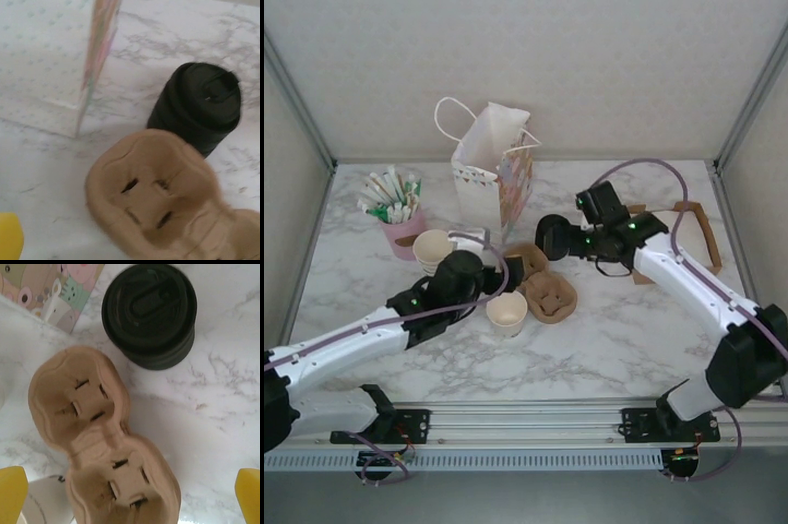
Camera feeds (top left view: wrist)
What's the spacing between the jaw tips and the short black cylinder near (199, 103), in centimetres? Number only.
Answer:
19.5
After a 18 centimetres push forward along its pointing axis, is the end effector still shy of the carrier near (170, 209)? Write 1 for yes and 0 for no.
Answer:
0
